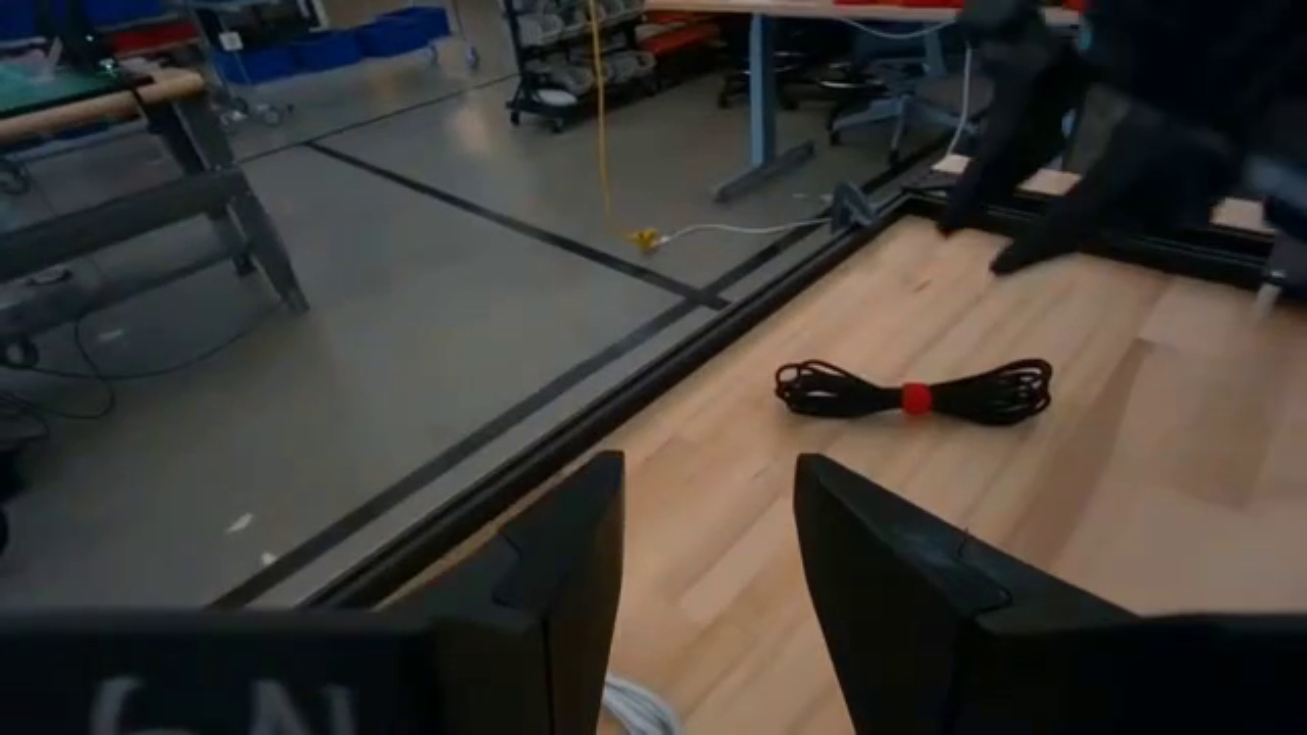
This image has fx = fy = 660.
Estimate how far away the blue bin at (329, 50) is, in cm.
452.9
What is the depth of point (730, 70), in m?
4.788
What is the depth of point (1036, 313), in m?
0.545
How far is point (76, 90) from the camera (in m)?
1.923
